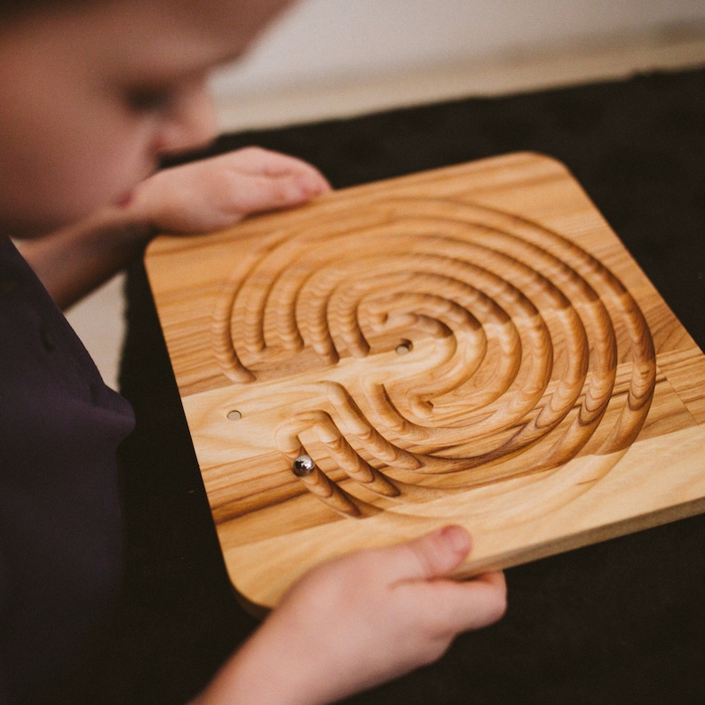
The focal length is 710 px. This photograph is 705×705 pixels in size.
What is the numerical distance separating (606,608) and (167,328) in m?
0.33

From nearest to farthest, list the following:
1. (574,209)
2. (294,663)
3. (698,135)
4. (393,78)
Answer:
(294,663)
(574,209)
(698,135)
(393,78)

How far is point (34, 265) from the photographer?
58 cm

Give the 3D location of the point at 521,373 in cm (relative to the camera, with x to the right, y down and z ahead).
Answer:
(10, 1, 44)

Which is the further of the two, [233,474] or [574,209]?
[574,209]

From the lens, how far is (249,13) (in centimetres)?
26

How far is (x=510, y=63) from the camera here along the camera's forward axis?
1.14 m

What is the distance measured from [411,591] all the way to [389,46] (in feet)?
3.09

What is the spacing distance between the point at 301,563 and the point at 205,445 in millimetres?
92

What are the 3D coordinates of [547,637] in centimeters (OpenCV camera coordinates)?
(12, 17, 43)

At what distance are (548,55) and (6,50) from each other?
1.07 m

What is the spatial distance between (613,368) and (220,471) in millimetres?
243

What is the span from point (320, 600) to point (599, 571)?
20 cm

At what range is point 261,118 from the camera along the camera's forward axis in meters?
1.10

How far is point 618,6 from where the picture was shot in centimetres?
111

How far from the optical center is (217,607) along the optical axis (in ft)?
1.50

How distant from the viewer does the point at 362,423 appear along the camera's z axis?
16.6 inches

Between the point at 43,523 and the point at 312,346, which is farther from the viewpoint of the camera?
the point at 312,346

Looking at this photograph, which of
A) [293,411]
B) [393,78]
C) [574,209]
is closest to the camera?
[293,411]

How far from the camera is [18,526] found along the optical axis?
378mm

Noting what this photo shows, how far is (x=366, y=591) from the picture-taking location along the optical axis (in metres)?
0.35

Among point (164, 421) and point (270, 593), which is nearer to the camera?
point (270, 593)

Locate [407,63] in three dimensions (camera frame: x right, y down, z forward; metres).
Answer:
(0.09, -0.46, 1.12)
